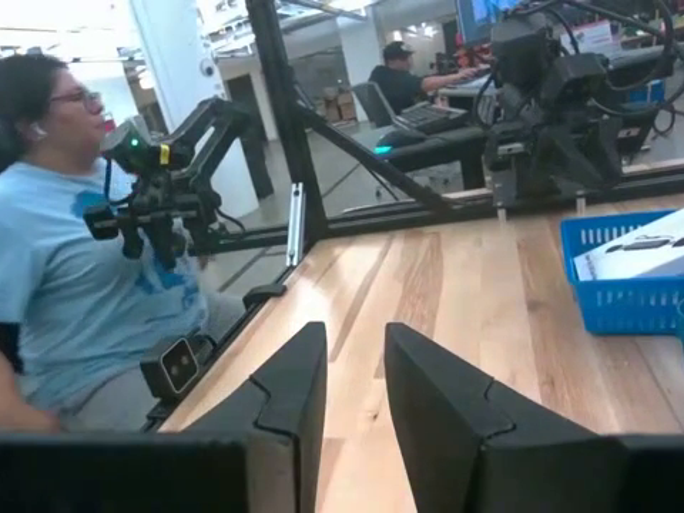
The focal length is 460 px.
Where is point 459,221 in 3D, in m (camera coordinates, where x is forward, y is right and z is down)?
(0.753, 0.186, -0.055)

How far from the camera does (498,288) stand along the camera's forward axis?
52.4cm

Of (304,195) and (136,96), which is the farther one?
(136,96)

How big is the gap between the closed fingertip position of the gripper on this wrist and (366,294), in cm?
47.3

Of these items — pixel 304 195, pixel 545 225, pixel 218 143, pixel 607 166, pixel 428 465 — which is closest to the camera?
pixel 428 465

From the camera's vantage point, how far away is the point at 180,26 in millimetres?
2966

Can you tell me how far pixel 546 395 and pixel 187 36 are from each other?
328.5 cm

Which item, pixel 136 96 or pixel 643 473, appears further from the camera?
pixel 136 96

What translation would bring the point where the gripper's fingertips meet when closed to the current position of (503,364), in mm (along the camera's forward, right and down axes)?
(289, 132, 72)

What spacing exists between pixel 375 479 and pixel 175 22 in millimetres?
3315

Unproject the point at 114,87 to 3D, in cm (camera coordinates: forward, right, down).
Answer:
(402.5, -204.1, -151.4)

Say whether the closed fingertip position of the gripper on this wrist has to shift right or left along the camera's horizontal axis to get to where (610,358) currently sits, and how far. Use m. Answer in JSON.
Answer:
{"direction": "right", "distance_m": 0.208}

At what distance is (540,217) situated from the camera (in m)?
0.691

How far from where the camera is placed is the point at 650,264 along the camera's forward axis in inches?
15.34

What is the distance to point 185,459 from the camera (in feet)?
0.114

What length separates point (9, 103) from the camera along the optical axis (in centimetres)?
64.1

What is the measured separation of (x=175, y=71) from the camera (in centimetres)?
300.5

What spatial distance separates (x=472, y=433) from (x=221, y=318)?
57.2cm

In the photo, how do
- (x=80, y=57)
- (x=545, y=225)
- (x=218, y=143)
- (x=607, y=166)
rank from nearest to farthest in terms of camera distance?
(x=607, y=166)
(x=545, y=225)
(x=218, y=143)
(x=80, y=57)

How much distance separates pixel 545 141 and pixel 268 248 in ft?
1.692

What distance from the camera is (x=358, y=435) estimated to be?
35.4 centimetres

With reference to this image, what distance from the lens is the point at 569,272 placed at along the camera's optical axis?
0.405 meters

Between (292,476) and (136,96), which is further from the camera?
(136,96)

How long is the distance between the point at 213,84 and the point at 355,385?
3.148 meters

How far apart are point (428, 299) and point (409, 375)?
456 millimetres

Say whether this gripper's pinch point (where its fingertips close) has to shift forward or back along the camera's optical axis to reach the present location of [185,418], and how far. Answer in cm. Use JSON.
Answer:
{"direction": "forward", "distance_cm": 30.9}

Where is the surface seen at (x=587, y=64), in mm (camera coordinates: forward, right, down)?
(508, 260, -204)
